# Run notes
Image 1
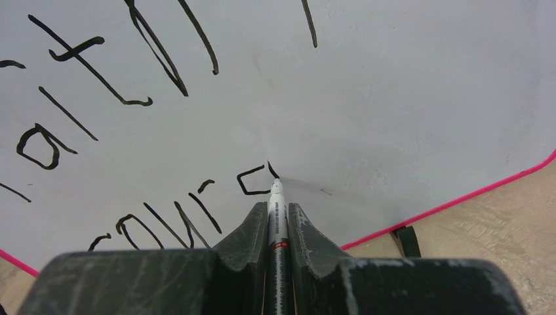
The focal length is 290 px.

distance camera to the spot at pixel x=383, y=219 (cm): 23.3
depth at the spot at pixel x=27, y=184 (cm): 18.4
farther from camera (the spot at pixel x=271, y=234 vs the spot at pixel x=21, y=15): spot at pixel x=21, y=15
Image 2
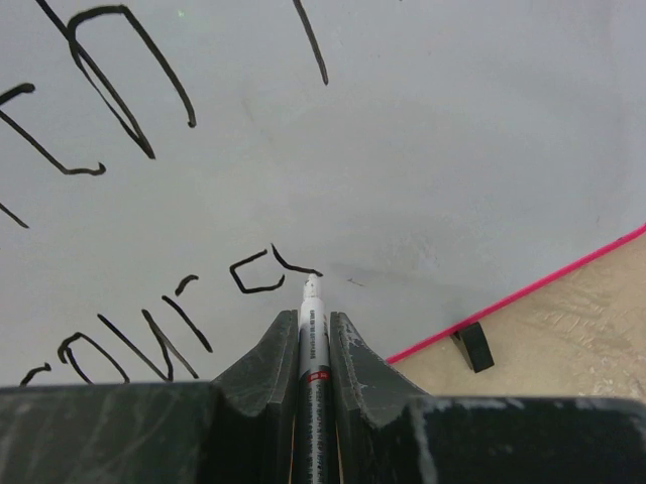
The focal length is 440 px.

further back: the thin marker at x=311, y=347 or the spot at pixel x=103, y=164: spot at pixel x=103, y=164
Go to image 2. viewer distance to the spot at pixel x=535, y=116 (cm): 20.5
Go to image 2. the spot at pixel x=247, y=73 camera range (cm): 17.3
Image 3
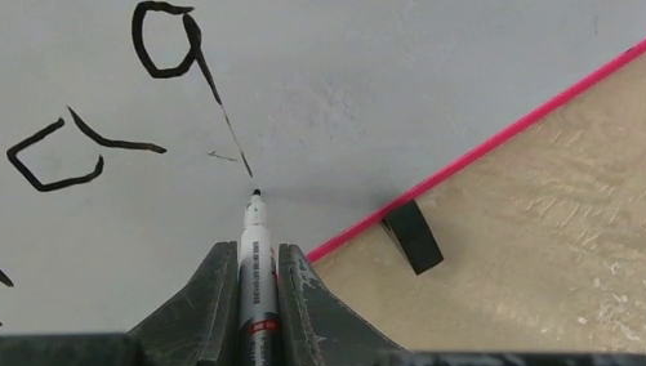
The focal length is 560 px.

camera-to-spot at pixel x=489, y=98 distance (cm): 20.1
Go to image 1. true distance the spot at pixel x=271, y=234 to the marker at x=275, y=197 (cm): 3.6
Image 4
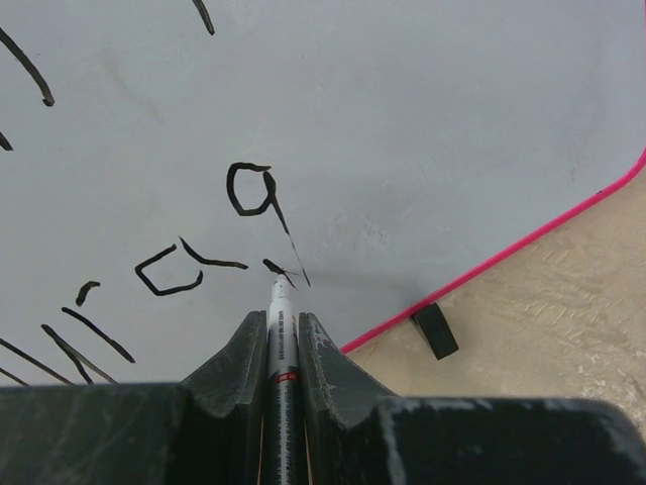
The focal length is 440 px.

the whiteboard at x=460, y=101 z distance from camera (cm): 16.6
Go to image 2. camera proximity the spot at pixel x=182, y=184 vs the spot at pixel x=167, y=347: spot at pixel x=182, y=184
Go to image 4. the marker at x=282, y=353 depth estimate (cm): 11.1
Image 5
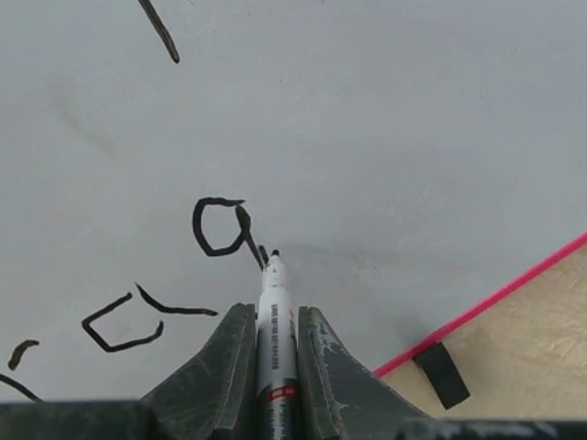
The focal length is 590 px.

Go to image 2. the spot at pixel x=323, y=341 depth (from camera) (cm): 12.0
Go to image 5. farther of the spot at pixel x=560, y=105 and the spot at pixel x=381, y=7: spot at pixel x=560, y=105
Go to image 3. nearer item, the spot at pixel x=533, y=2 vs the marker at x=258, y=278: marker at x=258, y=278
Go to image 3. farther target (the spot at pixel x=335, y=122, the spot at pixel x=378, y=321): spot at pixel x=378, y=321
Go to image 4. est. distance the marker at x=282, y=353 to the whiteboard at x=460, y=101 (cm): 11.5
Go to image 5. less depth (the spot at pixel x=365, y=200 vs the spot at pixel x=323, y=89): spot at pixel x=323, y=89
